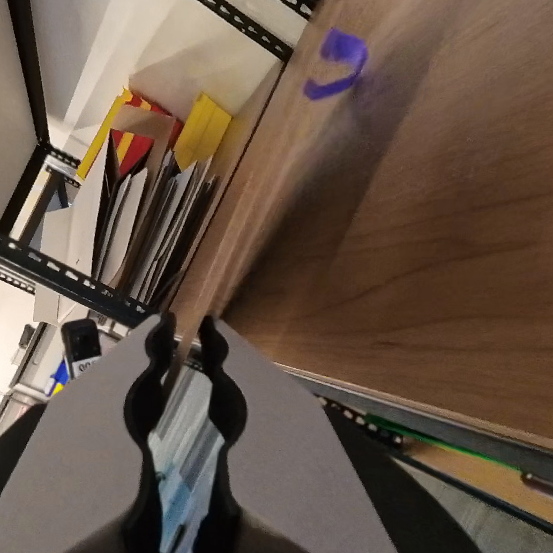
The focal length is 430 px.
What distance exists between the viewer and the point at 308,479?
2.92 inches

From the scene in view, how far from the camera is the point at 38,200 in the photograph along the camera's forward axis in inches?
85.36

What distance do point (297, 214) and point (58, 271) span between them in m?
0.437

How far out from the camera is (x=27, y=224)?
2131mm

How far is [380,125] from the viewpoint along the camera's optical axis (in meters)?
0.327

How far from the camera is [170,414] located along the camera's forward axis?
455.3cm

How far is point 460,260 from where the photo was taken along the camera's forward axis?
18.5 cm

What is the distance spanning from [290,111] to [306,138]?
152mm

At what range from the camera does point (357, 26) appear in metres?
0.516

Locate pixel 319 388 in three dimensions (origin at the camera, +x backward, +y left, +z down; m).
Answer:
(-0.227, -0.020, 0.060)

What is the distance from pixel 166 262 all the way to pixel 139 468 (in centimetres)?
71.1

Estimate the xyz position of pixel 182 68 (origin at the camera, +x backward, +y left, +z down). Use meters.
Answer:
(-1.128, 0.246, -0.492)

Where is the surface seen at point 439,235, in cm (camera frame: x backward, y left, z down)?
(-20.6, -6.4, -1.4)

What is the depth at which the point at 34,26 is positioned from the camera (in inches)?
46.49

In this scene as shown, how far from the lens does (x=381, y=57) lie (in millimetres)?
399

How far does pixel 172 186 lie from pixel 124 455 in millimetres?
843

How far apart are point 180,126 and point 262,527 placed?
139.6cm
